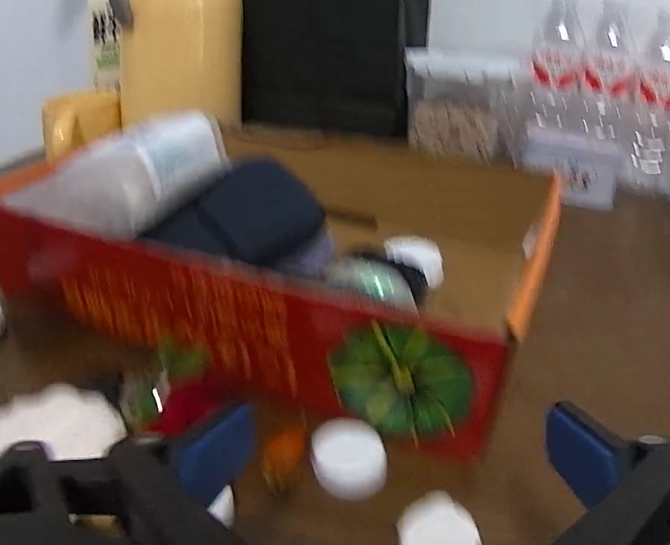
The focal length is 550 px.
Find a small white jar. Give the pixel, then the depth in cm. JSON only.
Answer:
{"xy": [348, 459], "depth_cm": 21.2}

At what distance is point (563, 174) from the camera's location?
0.53 metres

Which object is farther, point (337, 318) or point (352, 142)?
point (352, 142)

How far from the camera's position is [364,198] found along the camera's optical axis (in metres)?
0.44

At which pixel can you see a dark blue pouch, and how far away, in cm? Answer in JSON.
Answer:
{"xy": [244, 217], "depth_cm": 31.8}

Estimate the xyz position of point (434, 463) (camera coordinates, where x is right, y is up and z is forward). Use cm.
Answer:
(4.1, -8.1, 22.3)

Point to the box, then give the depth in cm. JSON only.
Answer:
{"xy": [281, 314], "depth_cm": 22.0}

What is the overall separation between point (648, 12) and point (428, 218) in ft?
1.34

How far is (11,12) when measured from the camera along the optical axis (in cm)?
92.3

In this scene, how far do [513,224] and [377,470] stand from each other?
9.63 inches

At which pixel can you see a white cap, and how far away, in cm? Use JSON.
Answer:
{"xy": [437, 534], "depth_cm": 17.6}

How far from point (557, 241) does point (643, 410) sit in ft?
0.71

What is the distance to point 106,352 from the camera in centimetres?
28.4

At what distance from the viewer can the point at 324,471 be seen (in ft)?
0.69

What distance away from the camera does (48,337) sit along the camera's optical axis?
0.968 feet

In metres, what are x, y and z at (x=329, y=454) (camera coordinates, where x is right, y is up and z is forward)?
(-0.003, -0.073, 0.215)

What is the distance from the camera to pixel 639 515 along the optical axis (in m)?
0.06

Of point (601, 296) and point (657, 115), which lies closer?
point (601, 296)

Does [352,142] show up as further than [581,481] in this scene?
Yes

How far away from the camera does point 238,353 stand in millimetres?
244

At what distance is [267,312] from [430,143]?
40.5cm
